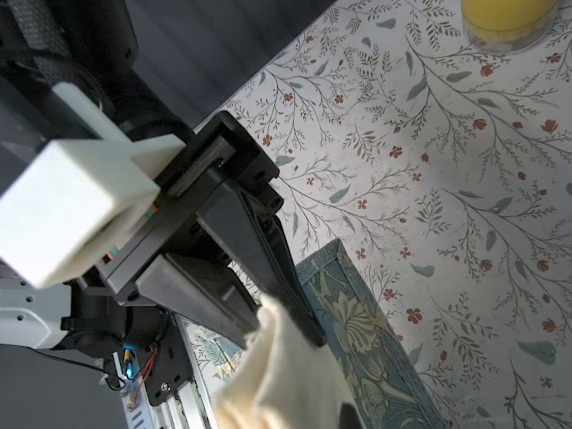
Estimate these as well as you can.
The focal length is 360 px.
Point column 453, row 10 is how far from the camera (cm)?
48.6 centimetres
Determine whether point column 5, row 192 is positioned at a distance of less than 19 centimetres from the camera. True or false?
true
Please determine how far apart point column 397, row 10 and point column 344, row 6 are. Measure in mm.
96 millimetres
